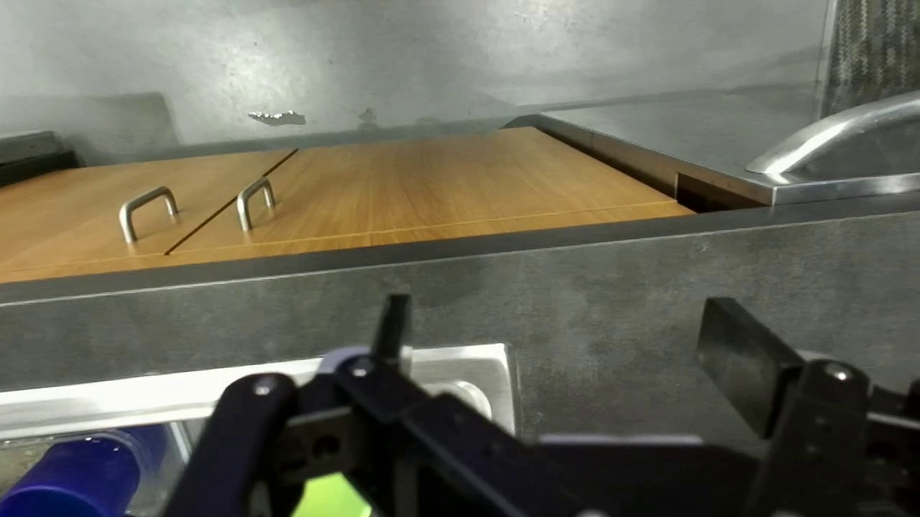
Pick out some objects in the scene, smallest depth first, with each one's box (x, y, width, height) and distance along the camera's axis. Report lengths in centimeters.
stainless steel sink: [0, 343, 515, 97]; 34.1 cm
blue plastic cup: [0, 426, 166, 91]; 41.0 cm
wooden cabinet: [172, 128, 519, 132]; 61.8 cm
wooden cabinet: [0, 149, 293, 122]; 63.0 cm

